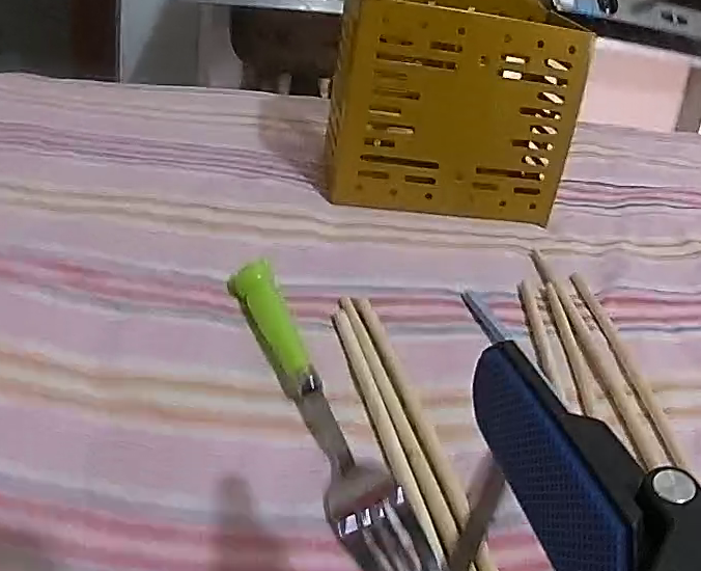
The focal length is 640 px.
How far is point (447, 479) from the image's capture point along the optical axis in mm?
228

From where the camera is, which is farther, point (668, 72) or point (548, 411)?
point (668, 72)

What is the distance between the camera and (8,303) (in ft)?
0.835

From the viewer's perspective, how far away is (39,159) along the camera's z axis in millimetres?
362

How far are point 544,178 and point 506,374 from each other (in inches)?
12.76

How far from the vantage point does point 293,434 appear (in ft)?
0.773

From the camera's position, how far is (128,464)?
0.207 m

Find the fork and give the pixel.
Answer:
(316,426)

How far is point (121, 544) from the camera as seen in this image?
0.181m

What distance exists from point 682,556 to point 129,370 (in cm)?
22.1

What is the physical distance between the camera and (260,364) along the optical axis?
264mm

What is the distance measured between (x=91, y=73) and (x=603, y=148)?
142.8cm

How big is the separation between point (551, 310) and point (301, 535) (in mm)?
190

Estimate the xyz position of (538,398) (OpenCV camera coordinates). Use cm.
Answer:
(3.0, 1.8, 9.8)

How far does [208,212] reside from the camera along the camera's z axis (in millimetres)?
353

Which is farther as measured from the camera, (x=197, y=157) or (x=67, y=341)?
(x=197, y=157)

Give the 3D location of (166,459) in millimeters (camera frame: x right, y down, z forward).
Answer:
(-61, 62, 213)

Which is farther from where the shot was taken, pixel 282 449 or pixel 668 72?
pixel 668 72
